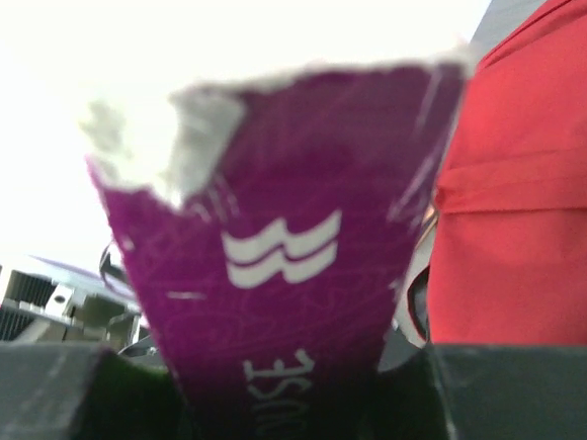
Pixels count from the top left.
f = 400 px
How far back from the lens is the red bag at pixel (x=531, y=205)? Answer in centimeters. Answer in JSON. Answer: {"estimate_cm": 37.2}
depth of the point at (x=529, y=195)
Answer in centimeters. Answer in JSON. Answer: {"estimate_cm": 37.6}
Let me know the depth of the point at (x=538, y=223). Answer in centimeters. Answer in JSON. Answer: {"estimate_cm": 36.3}
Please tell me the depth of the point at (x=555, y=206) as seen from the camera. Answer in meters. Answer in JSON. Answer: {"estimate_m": 0.352}
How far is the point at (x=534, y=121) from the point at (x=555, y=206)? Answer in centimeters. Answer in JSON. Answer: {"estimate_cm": 10.3}
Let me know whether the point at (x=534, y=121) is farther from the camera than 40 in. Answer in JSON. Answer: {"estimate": false}
